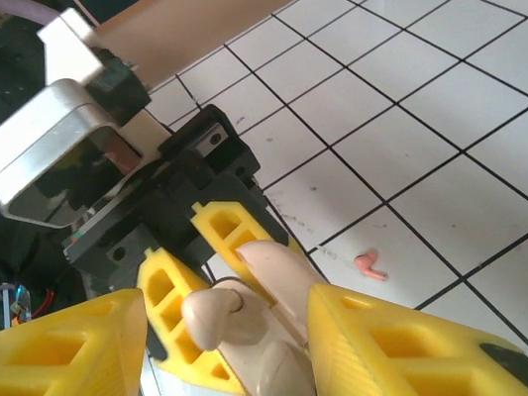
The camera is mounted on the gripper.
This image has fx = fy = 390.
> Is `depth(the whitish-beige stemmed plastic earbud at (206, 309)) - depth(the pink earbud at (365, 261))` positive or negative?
negative
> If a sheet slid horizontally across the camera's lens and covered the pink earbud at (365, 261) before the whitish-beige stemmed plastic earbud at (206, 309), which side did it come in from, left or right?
right
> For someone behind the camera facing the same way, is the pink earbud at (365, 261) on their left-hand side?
no
